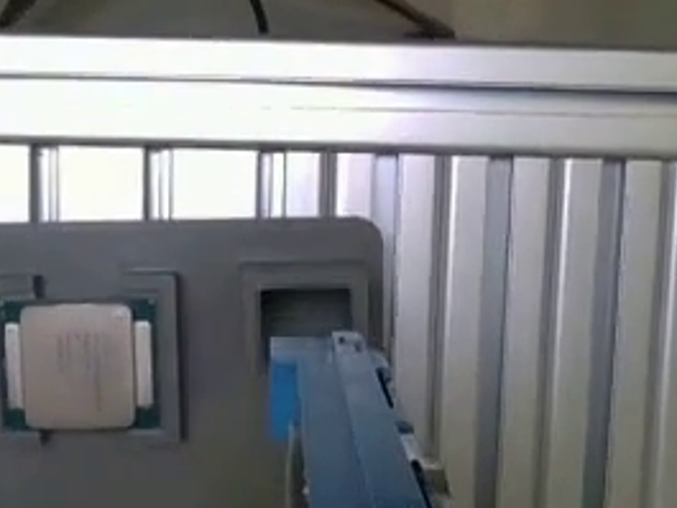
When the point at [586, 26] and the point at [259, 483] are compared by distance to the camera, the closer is the point at [259, 483].
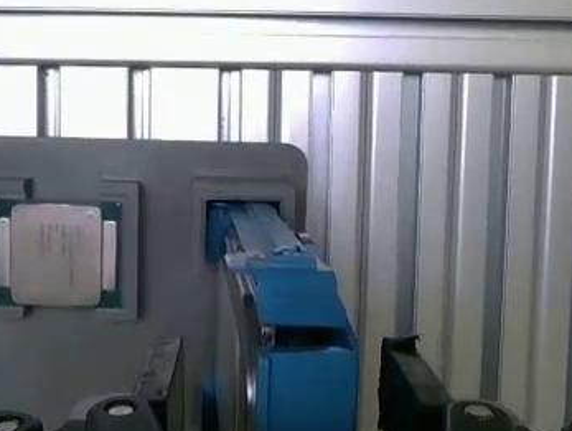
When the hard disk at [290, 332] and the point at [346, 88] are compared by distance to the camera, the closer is the hard disk at [290, 332].
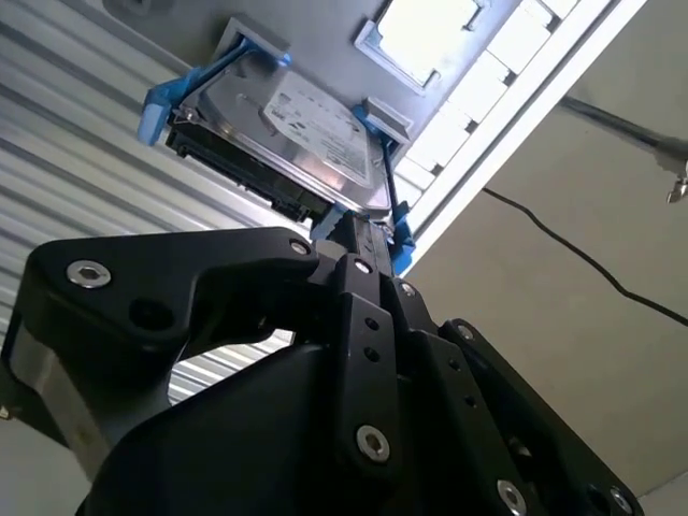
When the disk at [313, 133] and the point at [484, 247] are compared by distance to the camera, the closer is the disk at [313, 133].
